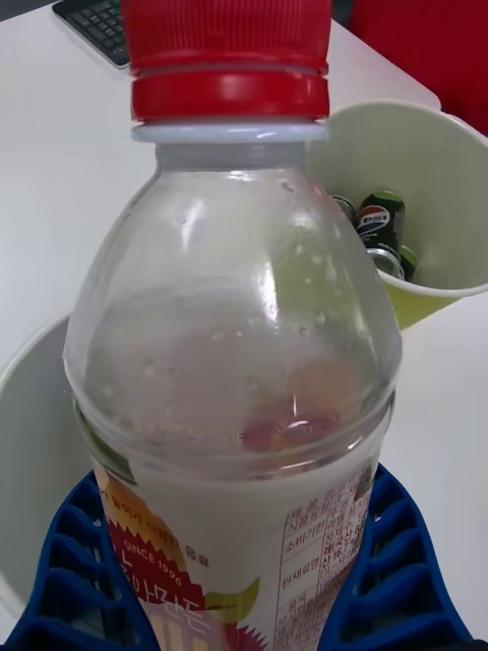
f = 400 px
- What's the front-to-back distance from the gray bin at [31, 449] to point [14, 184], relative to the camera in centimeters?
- About 27.7 cm.
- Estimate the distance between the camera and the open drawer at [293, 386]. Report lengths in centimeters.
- I can't find the open drawer in this picture.
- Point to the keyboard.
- [96, 25]
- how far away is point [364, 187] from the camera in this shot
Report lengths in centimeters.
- About 44.8 cm.
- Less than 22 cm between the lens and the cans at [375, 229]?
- Nope.
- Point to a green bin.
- [427, 153]
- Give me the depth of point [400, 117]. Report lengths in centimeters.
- About 38.1 cm.
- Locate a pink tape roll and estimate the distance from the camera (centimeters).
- I'd need a view that shows the pink tape roll, and this one doesn't.
